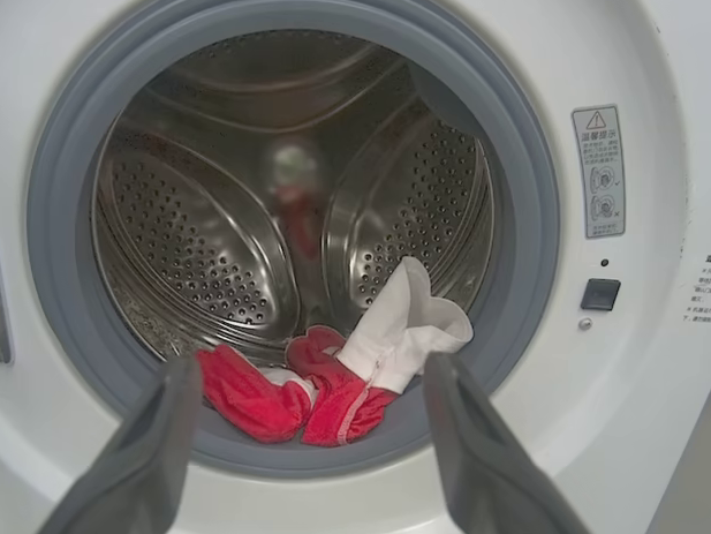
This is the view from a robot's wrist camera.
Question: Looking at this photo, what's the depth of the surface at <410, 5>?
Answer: about 31.3cm

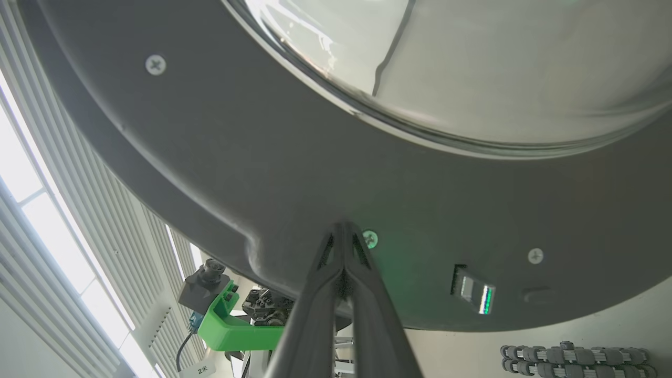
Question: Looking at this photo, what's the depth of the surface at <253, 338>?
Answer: about 21.9cm

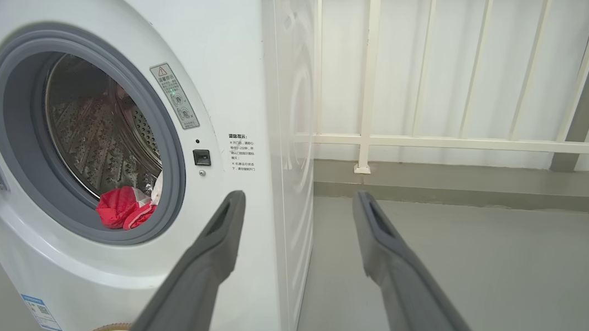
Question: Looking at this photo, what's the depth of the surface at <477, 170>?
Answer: about 128.8cm

